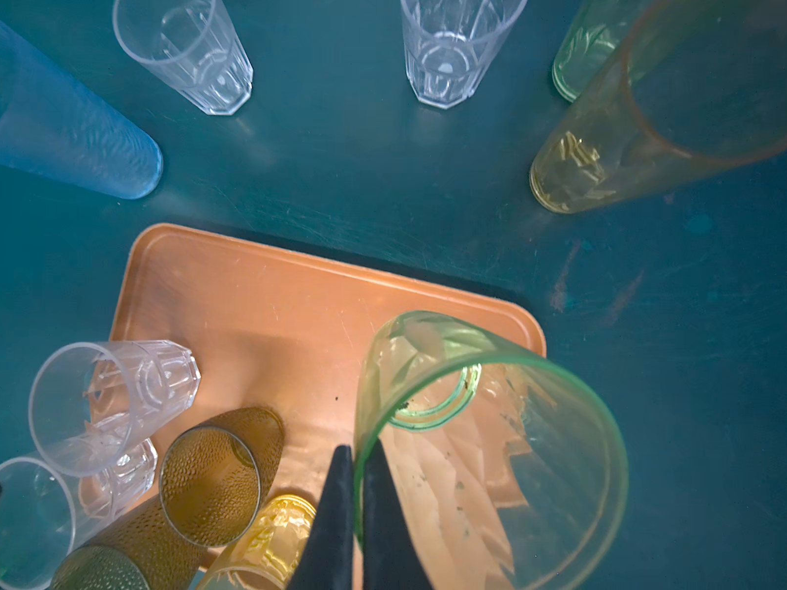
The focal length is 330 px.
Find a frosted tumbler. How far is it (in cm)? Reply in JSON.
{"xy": [1, 124], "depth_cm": 20.1}
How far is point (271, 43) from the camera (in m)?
0.331
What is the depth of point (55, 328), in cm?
34.1
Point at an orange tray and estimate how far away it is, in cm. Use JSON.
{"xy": [277, 316], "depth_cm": 30.5}
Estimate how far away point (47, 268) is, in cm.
34.7
